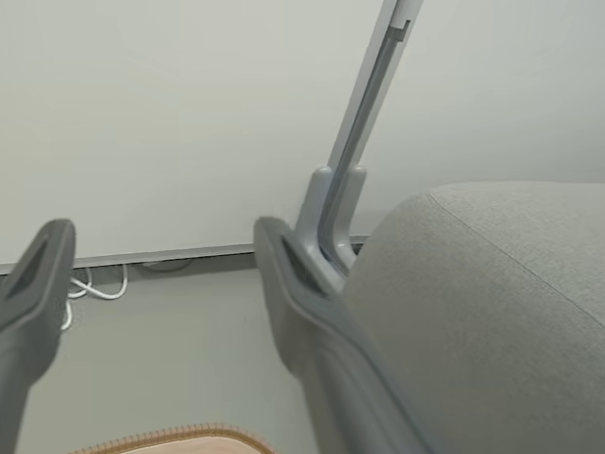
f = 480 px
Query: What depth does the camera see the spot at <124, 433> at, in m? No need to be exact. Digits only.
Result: 0.60
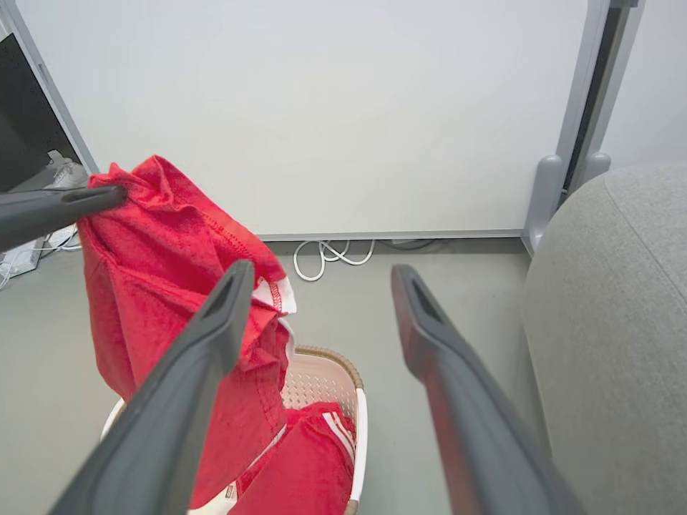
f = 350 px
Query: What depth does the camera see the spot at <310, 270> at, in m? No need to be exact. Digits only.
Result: 0.84
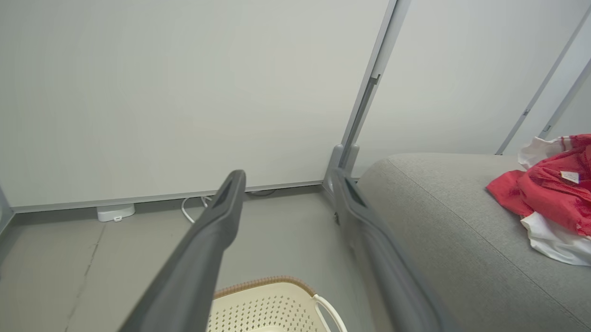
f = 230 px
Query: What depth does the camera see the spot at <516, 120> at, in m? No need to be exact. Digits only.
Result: 1.18
